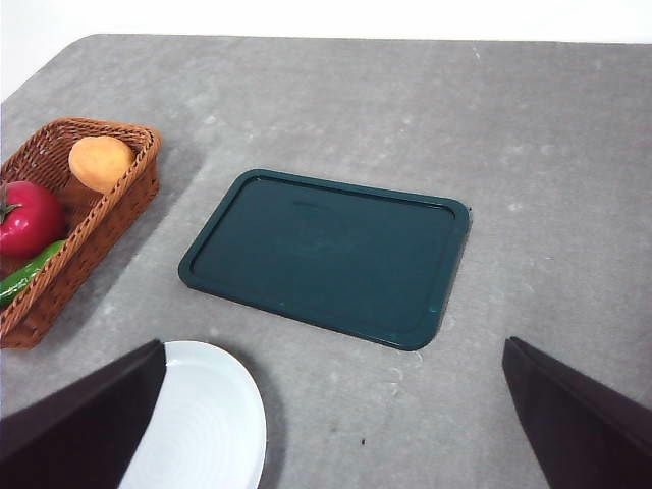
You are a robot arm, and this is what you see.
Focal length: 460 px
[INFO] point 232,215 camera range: 50cm
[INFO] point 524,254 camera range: 41cm
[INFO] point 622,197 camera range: 42cm
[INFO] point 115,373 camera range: 10cm
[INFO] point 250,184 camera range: 52cm
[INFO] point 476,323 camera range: 38cm
